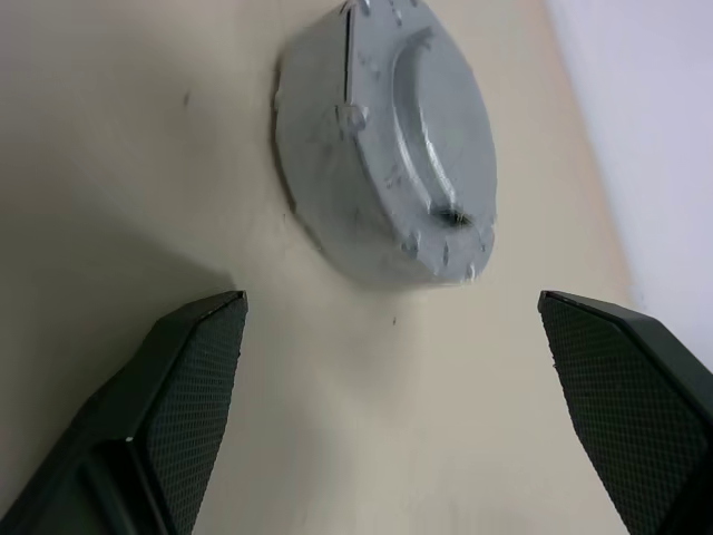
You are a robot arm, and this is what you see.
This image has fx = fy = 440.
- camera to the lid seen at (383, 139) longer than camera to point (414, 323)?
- no
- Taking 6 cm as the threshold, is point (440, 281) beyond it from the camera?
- yes
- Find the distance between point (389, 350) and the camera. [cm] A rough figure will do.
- 14 cm
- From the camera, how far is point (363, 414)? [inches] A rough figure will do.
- 5 in
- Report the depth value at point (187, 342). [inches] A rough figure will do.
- 3 in
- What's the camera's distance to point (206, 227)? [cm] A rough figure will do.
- 10 cm
